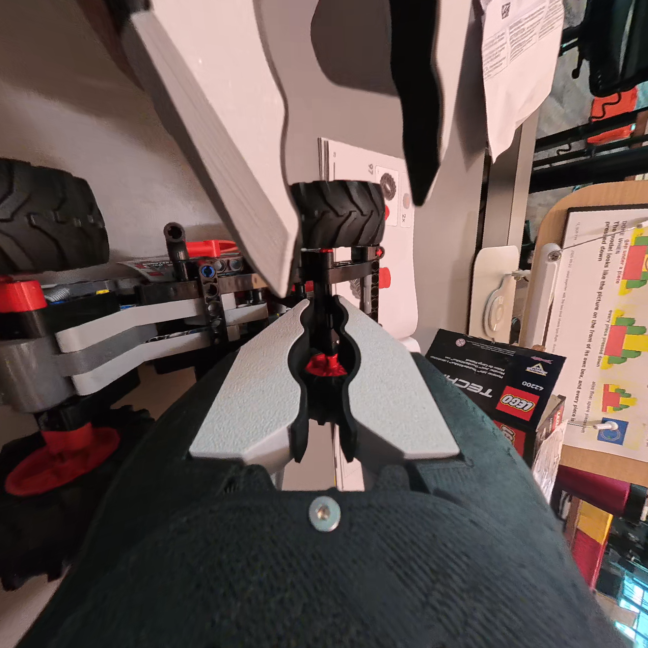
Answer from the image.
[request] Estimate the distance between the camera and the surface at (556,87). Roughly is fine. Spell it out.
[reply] two hundred nineteen centimetres
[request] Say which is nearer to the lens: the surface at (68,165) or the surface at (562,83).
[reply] the surface at (68,165)
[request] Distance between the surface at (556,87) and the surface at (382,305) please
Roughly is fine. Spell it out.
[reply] three hundred twenty-three centimetres
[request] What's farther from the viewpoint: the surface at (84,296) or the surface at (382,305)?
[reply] the surface at (382,305)
